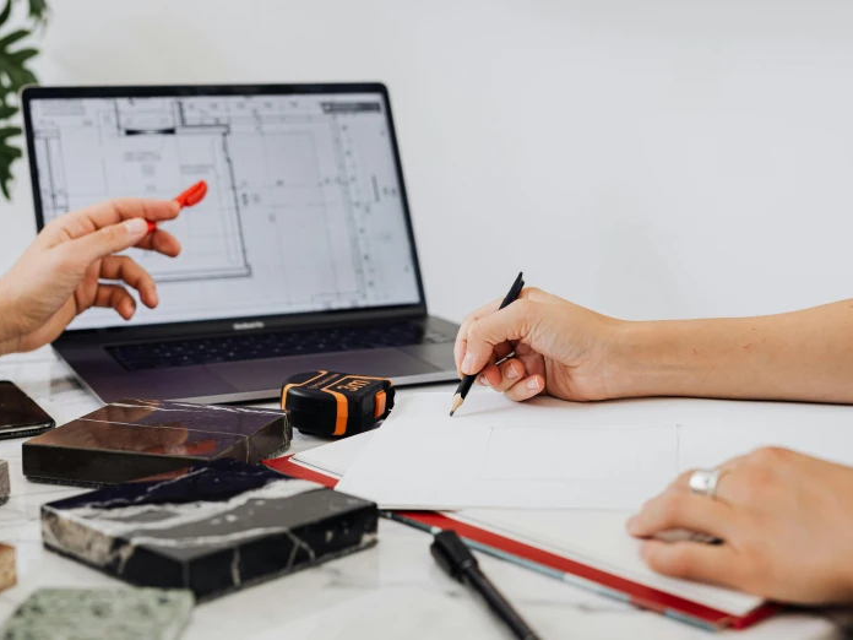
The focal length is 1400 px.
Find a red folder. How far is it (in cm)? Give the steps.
Position in the image: (550, 563)
Edges: (267, 464), (749, 625)
Apparent size = √((749 - 267)² + (625 - 464)²) = 508 px
Actual size ≈ 24.2 cm
Depth = focal length · actual size / apparent size = 1400 · 24.2 / 508 = 66.7 cm
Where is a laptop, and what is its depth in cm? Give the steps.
Position in the image: (246, 238)
Edges: (26, 131), (452, 337)
Apparent size = √((452 - 26)² + (337 - 131)²) = 473 px
Actual size ≈ 39.9 cm
Depth = focal length · actual size / apparent size = 1400 · 39.9 / 473 = 118.1 cm
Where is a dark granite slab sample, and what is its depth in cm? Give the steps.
Position in the image: (210, 529)
Edges: (43, 533), (376, 521)
Apparent size = √((376 - 43)² + (533 - 521)²) = 333 px
Actual size ≈ 16.1 cm
Depth = focal length · actual size / apparent size = 1400 · 16.1 / 333 = 67.7 cm
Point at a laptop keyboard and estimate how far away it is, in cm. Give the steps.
Position in the image: (269, 345)
Edges: (114, 357), (445, 335)
Apparent size = √((445 - 114)² + (357 - 335)²) = 332 px
Actual size ≈ 26.2 cm
Depth = focal length · actual size / apparent size = 1400 · 26.2 / 332 = 110.5 cm
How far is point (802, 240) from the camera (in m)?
1.417
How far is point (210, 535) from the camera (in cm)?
65.9
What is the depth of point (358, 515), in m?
0.690
